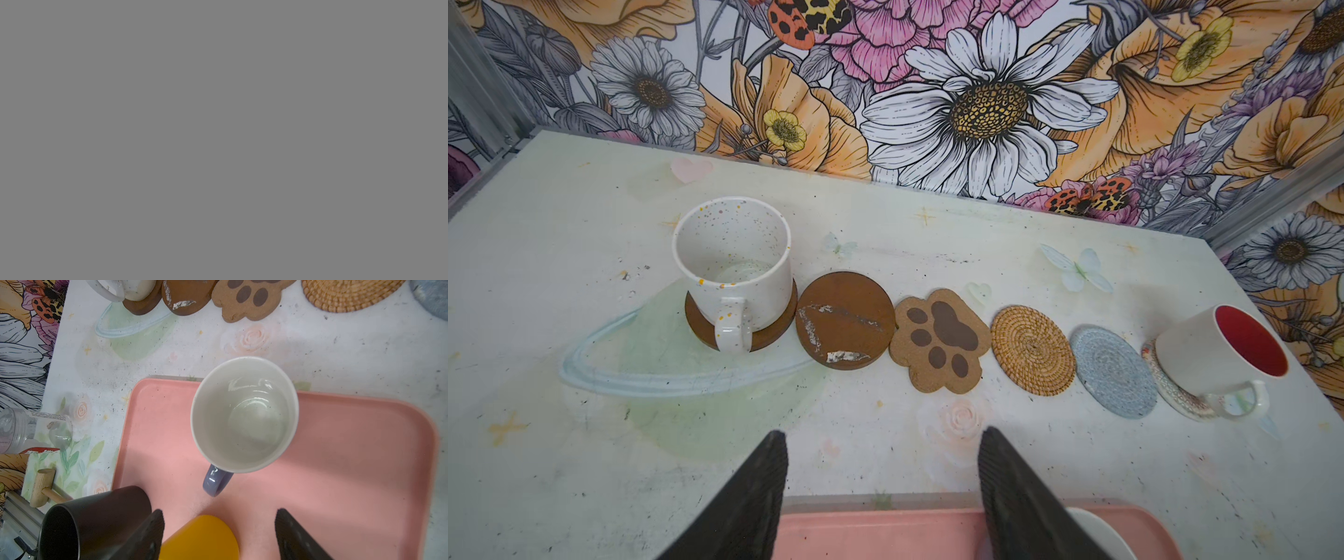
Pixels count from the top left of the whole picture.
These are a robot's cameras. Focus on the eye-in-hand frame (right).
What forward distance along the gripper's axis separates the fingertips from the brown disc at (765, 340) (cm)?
19.0 centimetres
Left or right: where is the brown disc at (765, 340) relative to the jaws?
Left
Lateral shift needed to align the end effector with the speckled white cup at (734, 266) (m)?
Left by 0.156 metres
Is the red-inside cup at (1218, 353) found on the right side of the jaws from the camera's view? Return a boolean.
True
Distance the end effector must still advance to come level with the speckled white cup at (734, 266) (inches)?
9.5 inches
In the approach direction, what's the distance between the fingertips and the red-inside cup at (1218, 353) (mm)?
205 millimetres
